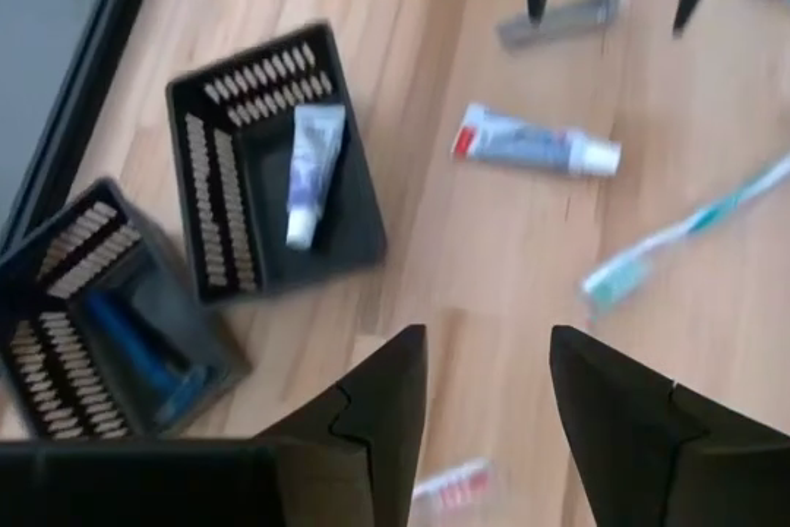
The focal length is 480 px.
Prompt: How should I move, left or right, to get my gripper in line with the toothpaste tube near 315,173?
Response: To center on the toothpaste tube near 315,173, the arm must translate left.

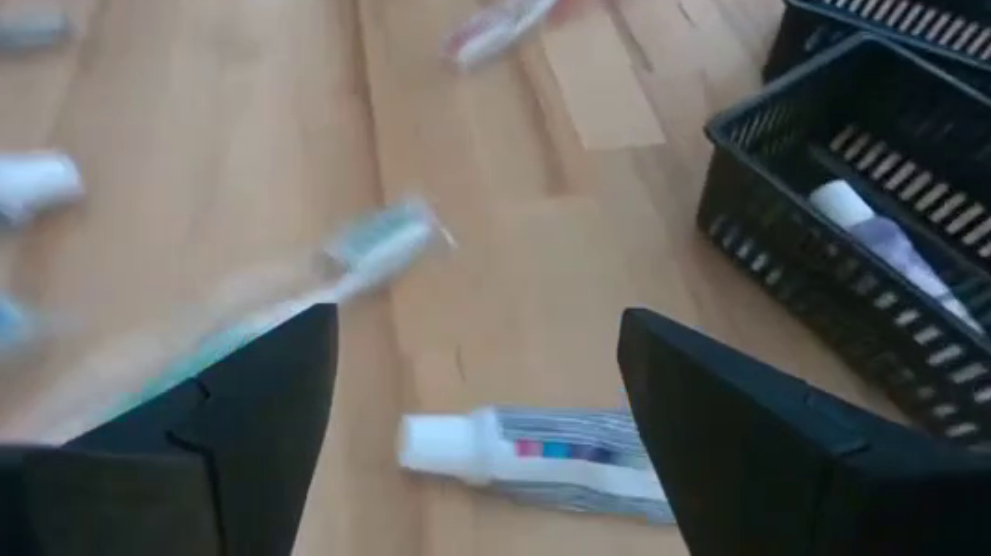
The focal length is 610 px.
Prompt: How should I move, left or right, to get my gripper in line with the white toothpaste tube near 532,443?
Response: To center on the white toothpaste tube near 532,443, the arm must translate right.

